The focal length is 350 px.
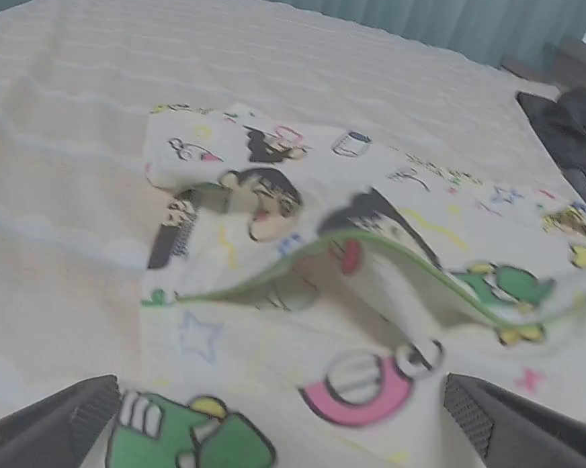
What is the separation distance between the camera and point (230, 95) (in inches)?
12.91

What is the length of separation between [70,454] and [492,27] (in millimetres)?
1768

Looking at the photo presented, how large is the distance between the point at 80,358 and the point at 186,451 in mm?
56

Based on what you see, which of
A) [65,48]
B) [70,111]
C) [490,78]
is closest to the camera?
[70,111]

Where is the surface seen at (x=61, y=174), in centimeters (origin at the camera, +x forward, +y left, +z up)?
(18.8, 14.3, 3.5)

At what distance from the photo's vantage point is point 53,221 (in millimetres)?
161

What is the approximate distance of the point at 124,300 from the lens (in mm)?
137

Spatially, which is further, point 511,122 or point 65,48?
point 511,122

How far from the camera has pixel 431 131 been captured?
0.379 meters

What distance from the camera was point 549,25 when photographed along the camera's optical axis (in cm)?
126.4

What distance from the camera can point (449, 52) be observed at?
1.007 meters

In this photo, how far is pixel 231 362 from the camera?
125 millimetres

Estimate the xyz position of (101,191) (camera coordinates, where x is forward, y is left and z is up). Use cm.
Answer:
(18.5, 11.1, 2.4)

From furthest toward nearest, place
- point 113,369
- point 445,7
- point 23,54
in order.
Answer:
point 445,7, point 23,54, point 113,369

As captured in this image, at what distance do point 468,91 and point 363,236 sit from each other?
0.663 m

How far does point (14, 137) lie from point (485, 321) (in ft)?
0.970

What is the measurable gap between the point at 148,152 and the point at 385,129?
0.799 feet

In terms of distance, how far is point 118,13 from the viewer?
0.517 m

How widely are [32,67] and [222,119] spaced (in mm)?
248

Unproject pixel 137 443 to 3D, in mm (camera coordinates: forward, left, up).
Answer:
(92, 47, -65)

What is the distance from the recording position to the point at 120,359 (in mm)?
120

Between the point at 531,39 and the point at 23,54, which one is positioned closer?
the point at 23,54

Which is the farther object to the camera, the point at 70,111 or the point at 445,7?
the point at 445,7
